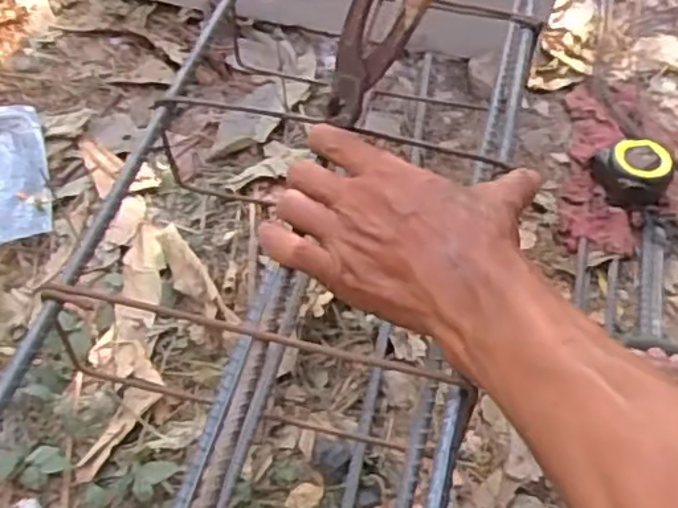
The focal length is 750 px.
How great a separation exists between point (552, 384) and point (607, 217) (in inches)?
20.76

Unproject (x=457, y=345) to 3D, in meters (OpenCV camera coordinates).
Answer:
(0.058, 0.045, 0.371)

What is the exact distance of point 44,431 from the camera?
61.5 cm

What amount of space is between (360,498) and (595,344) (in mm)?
350

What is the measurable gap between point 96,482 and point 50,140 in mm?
403

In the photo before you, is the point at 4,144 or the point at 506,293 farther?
the point at 4,144

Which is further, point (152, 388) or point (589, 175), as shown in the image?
point (589, 175)

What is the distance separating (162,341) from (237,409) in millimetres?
324

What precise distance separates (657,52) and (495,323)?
2.499ft

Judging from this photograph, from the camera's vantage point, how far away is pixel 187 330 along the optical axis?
0.685 metres

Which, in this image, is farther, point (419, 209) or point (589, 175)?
point (589, 175)

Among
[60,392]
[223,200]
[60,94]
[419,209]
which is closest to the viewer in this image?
[419,209]

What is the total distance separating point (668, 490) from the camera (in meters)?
0.244

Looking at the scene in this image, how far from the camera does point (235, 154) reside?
0.828 metres

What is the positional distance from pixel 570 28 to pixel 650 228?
33.1 cm

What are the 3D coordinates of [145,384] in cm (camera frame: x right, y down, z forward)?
(-16.8, 11.3, 63.7)

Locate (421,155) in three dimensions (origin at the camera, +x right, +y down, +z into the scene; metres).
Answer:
(0.092, -0.110, 0.839)

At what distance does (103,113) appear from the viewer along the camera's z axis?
2.825 ft

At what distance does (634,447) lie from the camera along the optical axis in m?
0.263

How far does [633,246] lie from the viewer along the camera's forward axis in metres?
0.778

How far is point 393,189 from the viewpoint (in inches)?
16.29

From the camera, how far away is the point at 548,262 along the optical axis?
77.0 centimetres

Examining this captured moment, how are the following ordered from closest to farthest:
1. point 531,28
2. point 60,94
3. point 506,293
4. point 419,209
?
point 506,293 → point 419,209 → point 531,28 → point 60,94
